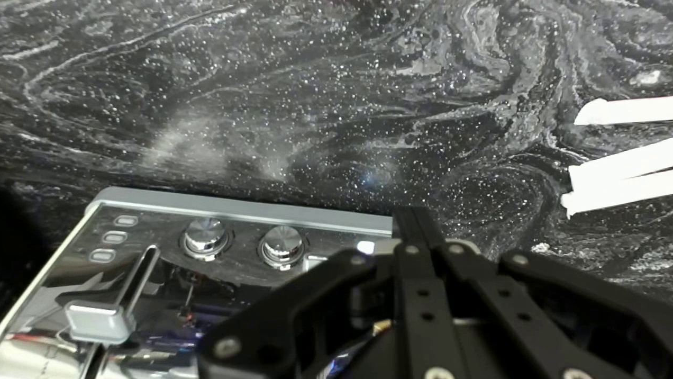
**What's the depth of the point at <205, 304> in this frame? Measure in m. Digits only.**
0.254

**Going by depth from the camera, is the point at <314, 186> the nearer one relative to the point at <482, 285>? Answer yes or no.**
no

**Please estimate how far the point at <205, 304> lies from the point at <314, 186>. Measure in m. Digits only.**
0.123

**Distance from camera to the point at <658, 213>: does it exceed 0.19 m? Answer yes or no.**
yes

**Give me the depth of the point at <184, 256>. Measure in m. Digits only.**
0.277

